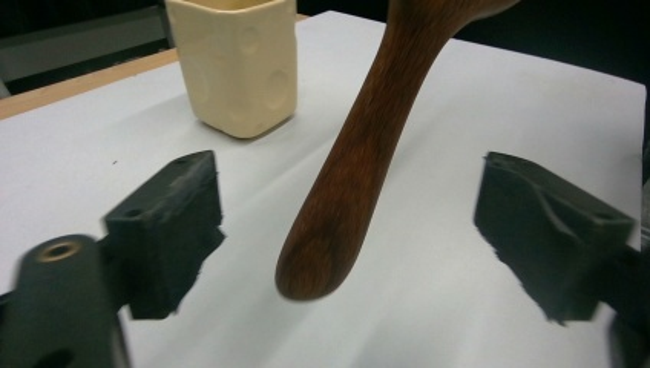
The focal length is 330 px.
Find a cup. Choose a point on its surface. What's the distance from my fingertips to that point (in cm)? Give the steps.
Where the fingertips would meet: pixel (354, 190), depth ≈ 11.2 cm
Cup: pixel (233, 34), depth ≈ 23.6 cm
Ahead = object depth − fingertip depth = 23.6 − 11.2 = 12.4 cm
Right of the fingertips ≈ -7.5 cm
Down from the fingertips ≈ -10.9 cm
Total distance = √(ahead² + right² + down²) = √(12.4² + (-7.5)² + (-10.9)²) = 18.1 cm
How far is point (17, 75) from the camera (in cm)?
130.1
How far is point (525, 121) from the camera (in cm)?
34.6
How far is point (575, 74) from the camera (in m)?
0.441
